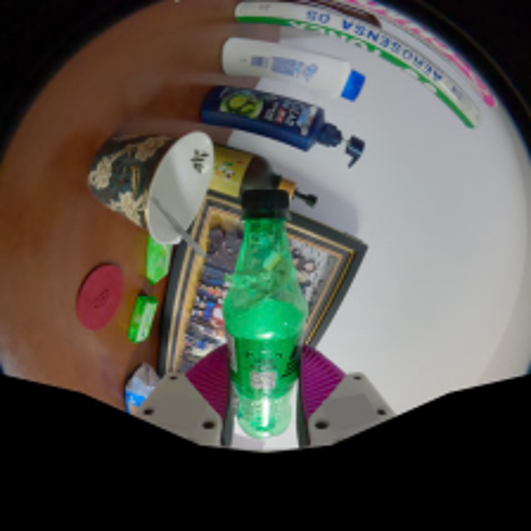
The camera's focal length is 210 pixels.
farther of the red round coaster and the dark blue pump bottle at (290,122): The dark blue pump bottle.
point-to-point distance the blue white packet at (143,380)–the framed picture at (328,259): 18.0 inches.
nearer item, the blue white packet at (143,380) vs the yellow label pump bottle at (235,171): The yellow label pump bottle.
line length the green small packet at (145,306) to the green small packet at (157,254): 3.4 inches.
